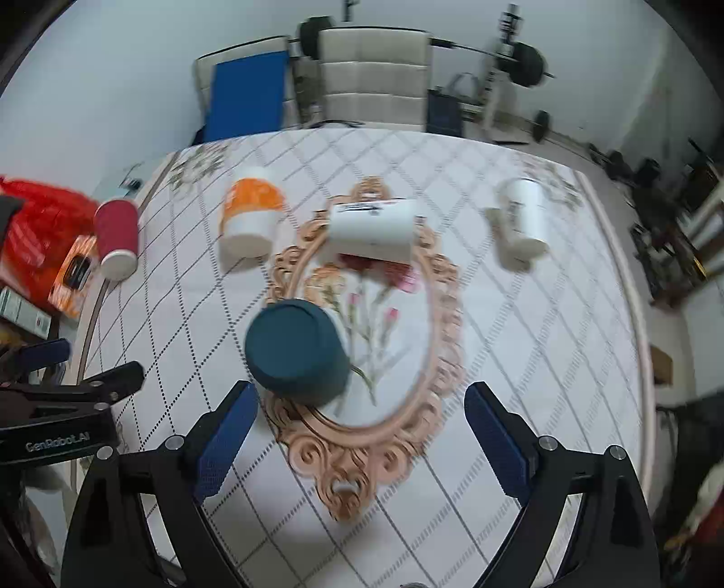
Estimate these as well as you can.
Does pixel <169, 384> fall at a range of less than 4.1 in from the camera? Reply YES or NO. NO
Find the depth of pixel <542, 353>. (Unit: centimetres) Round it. 26 cm
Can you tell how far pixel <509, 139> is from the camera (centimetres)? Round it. 161 cm
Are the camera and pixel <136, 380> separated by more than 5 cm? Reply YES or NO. YES
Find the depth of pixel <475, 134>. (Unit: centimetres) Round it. 157 cm
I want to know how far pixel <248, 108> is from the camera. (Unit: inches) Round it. 29 in
